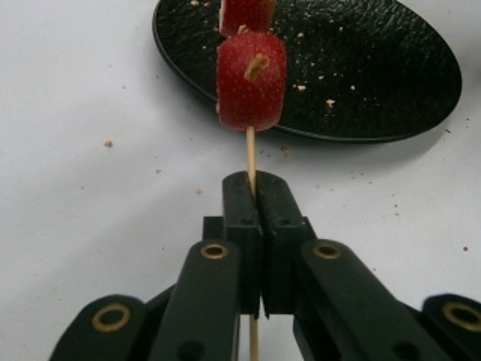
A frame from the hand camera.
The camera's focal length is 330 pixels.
[request] If the black plate near (373,62) were pushed sideways toward the image's nearest edge, would it go left or right?
[reply] right
[request] Which side edge, left or right, could the black plate near (373,62) reach with the shorter sideways trip?
[reply] right
